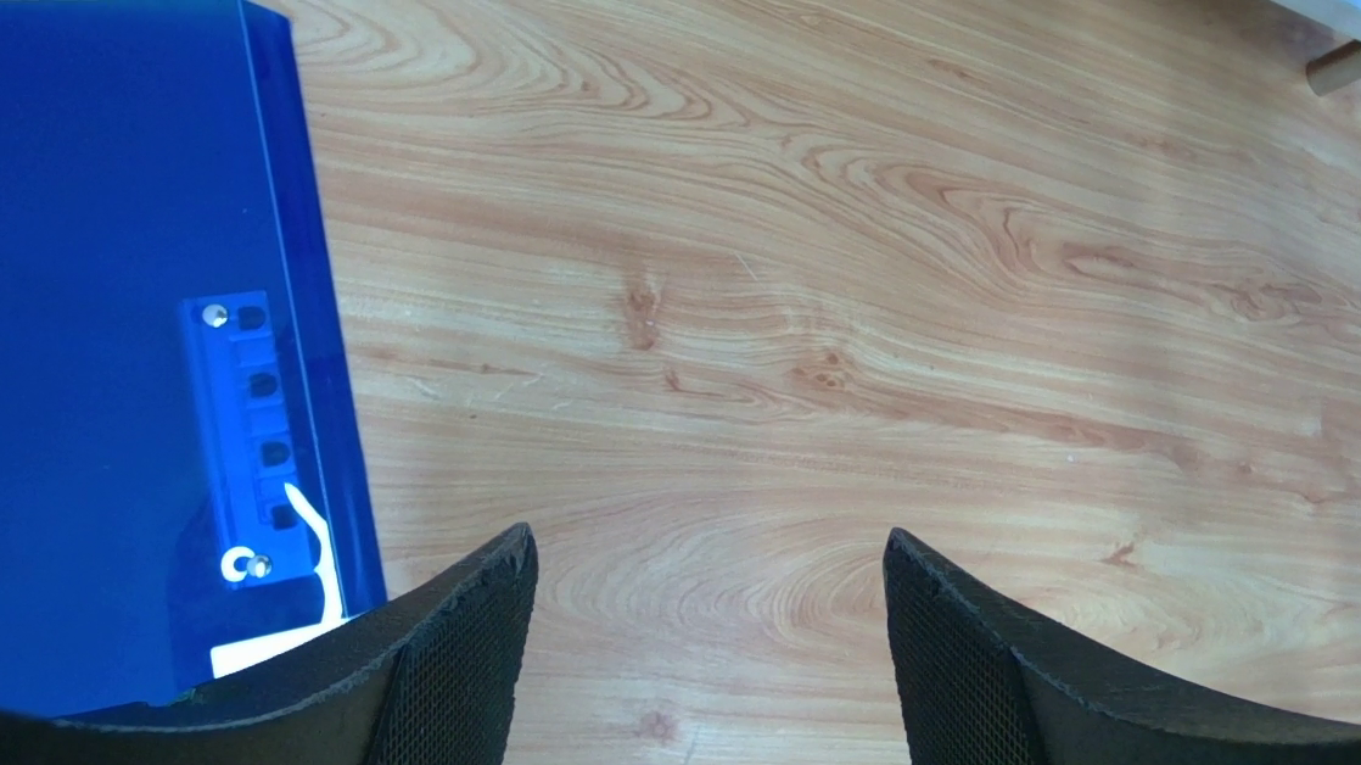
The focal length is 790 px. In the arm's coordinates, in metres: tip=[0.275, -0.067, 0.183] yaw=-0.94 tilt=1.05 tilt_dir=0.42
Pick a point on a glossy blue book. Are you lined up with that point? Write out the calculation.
Glossy blue book: pixel (151, 534)
Spot straight below the gripper: (556, 550)
Gap right in the image ≈ -0.135 m
Gap up in the image ≈ 0.003 m
Image right, in the arm's axes = (cos(yaw), sin(yaw)) = (cos(-0.94), sin(-0.94)) = (0.590, -0.808)
Image up, in the arm's axes = (-sin(yaw), cos(yaw)) = (0.808, 0.590)
Move = gap right × image right + gap up × image up = -0.135 × (0.590, -0.808) + 0.003 × (0.808, 0.590) = (-0.077, 0.111) m
New position = tip + move = (0.275, -0.067) + (-0.077, 0.111) = (0.198, 0.044) m
Length of the move = √((-0.077)² + 0.111²) = 0.135 m
Lined up (within 0.02 m)? 0.135 ≥ 0.02, so no
